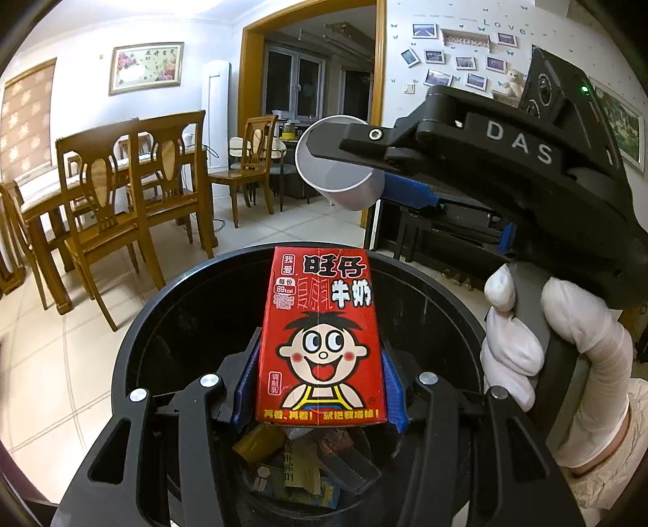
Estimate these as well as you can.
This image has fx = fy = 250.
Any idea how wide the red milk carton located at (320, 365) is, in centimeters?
About 4.8 cm.
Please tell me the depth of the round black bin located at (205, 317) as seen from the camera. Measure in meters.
About 0.232 m from the camera.
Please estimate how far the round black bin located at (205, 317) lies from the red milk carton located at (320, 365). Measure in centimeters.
approx 17.9 cm
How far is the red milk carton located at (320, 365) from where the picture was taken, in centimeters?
About 9.3 cm from the camera.
